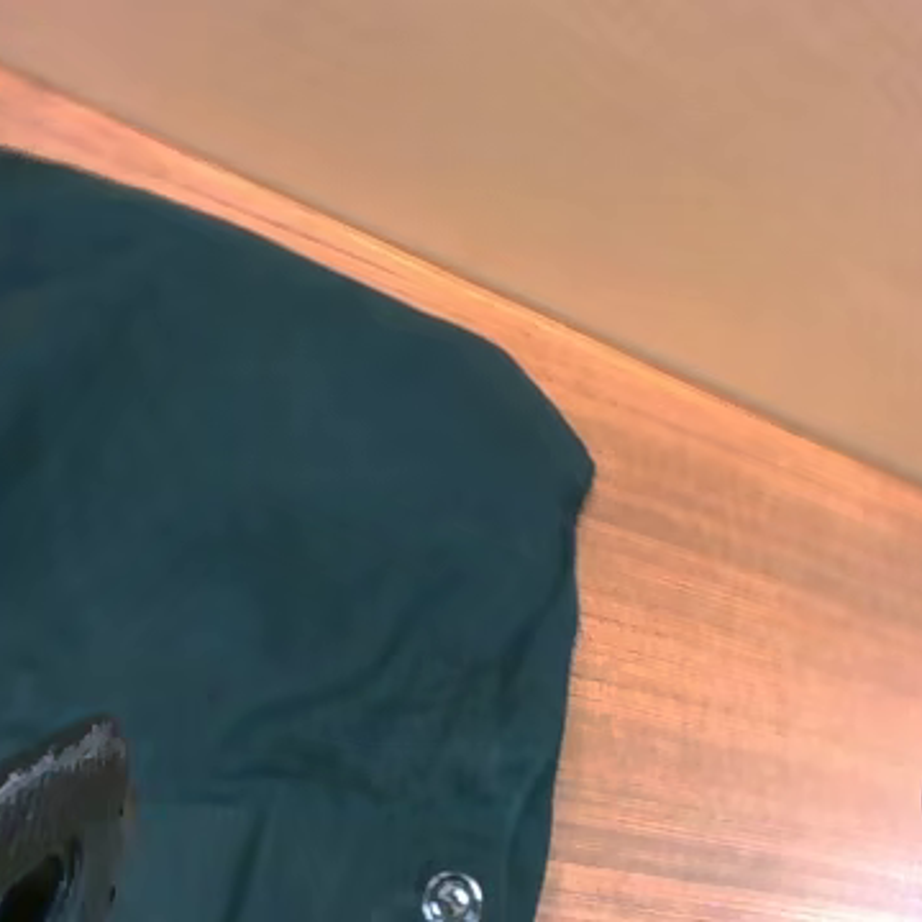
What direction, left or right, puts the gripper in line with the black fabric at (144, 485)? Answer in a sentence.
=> Relative to the gripper, the black fabric at (144, 485) is on the left.
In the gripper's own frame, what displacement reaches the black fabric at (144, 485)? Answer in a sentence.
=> In the end effector's frame, the offset from the fingertips to the black fabric at (144, 485) is 0.118 m to the left, 0.043 m down and 0.149 m forward.
